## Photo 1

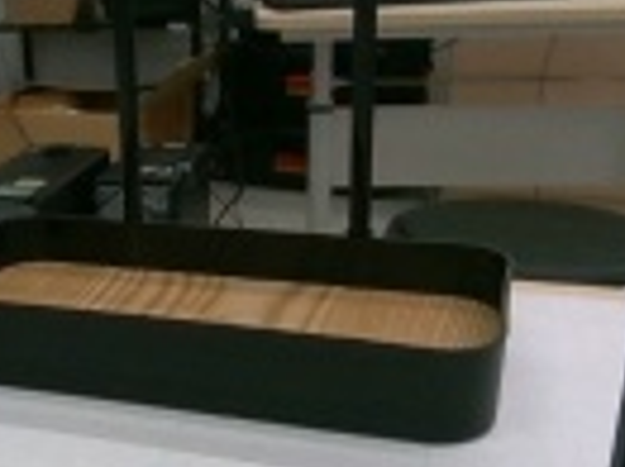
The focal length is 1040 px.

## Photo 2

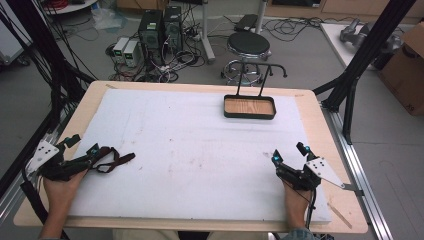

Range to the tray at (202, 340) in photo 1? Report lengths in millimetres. 310
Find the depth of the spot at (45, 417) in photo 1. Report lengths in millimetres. 311
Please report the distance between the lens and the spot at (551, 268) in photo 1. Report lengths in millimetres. 1128
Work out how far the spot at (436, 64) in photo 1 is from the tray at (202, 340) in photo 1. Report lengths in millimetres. 2346
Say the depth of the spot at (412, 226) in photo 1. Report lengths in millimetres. 1250
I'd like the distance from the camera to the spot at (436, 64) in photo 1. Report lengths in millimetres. 2595
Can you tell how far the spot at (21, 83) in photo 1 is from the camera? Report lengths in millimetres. 3369
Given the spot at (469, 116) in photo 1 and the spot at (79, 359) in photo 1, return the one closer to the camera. spot at (79, 359) in photo 1
